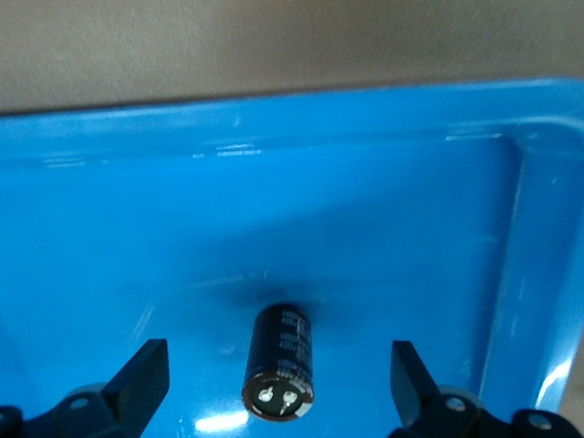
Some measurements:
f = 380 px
Distance between the capacitor seen at (280, 361) and the point at (333, 400) please
Report lengths in centimeters. No need to be exact. 9 centimetres.
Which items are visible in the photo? A capacitor, a blue bin, two gripper jaws and a greyish-brown surface.
Depth of the point at (404, 380) from the viewer? Report lengths in centimeters. No need to be exact. 13 centimetres.
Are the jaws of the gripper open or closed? The jaws of the gripper are open.
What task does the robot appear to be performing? The gripper appears to be positioned to pick up a capacitor from a blue bin.
For the point at (436, 382) and the capacitor seen at (280, 361), which is farther from the camera? The point at (436, 382).
